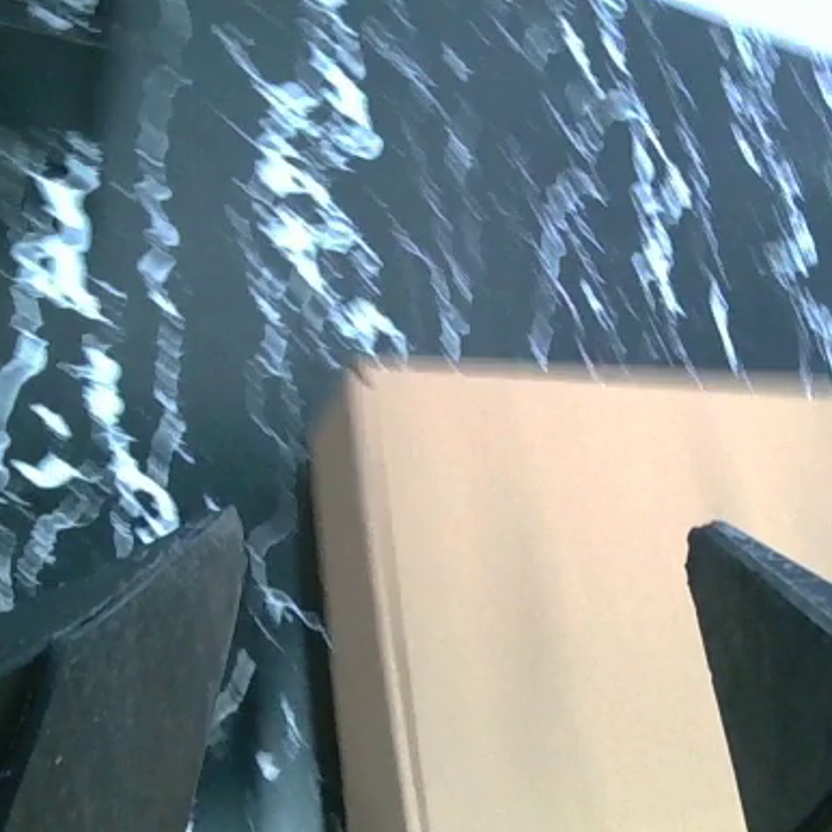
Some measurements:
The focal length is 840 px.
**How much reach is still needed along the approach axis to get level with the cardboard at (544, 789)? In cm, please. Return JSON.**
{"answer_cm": 0.6}

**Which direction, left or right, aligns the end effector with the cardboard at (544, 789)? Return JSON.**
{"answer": "right"}

